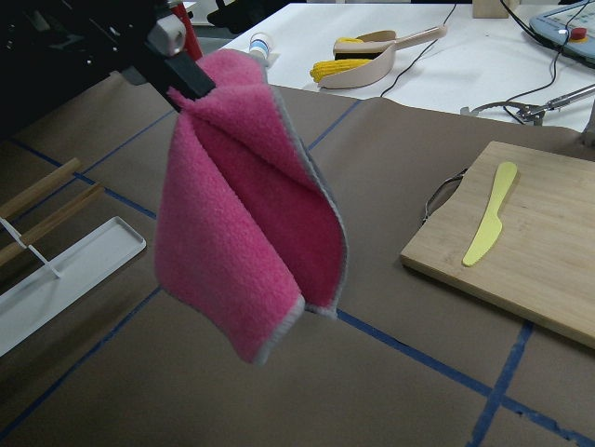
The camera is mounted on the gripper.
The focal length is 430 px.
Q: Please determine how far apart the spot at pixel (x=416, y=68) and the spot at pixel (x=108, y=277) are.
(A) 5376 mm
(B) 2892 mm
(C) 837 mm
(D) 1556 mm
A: C
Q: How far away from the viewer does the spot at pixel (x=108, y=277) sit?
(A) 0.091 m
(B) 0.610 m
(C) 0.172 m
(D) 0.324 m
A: B
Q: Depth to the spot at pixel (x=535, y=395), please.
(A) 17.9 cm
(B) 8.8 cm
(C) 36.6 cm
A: C
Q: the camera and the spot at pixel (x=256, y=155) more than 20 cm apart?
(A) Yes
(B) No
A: A
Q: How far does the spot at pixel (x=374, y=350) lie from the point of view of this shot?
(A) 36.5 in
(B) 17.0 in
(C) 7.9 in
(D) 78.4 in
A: B
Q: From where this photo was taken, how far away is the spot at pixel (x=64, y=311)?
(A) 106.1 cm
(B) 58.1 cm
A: B
